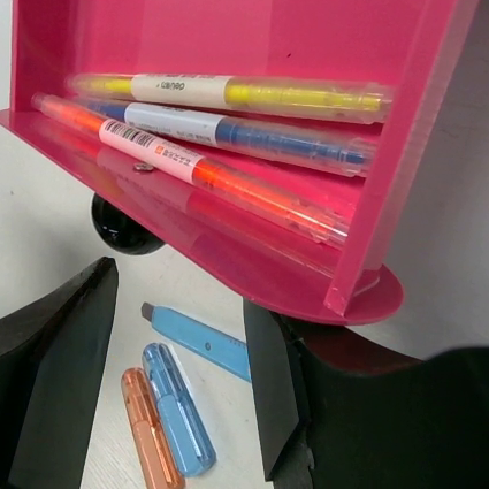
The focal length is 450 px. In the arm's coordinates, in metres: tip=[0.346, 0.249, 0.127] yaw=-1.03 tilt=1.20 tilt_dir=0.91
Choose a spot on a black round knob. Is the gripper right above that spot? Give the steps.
Black round knob: at (117, 229)
Going straight down, the gripper lands at: (337, 279)
Offset right in the picture ≈ -0.011 m
Offset up in the picture ≈ 0.013 m
Picture right, in the arm's axes = (cos(yaw), sin(yaw)) = (cos(-1.03), sin(-1.03)) = (0.515, -0.857)
Picture up, in the arm's axes = (-sin(yaw), cos(yaw)) = (0.857, 0.515)
Move = offset right × picture right + offset up × picture up = -0.011 × (0.515, -0.857) + 0.013 × (0.857, 0.515) = (0.005, 0.016) m
New position = tip + move = (0.346, 0.249) + (0.005, 0.016) = (0.351, 0.265) m
Length of the move = √(0.005² + 0.016²) = 0.017 m
Lined up (within 0.02 m)? 0.017 < 0.02, so yes
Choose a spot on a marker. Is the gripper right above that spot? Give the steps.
Marker: at (331, 100)
Going straight down, the gripper lands at: (337, 279)
Offset right in the picture ≈ 0.063 m
Offset up in the picture ≈ 0.037 m
Picture right, in the arm's axes = (cos(yaw), sin(yaw)) = (cos(-1.03), sin(-1.03)) = (0.515, -0.857)
Picture up, in the arm's axes = (-sin(yaw), cos(yaw)) = (0.857, 0.515)
Move = offset right × picture right + offset up × picture up = 0.063 × (0.515, -0.857) + 0.037 × (0.857, 0.515) = (0.064, -0.035) m
New position = tip + move = (0.346, 0.249) + (0.064, -0.035) = (0.410, 0.214) m
Length of the move = √(0.064² + (-0.035)²) = 0.073 m
Lined up (within 0.02 m)? 0.073 ≥ 0.02, so no
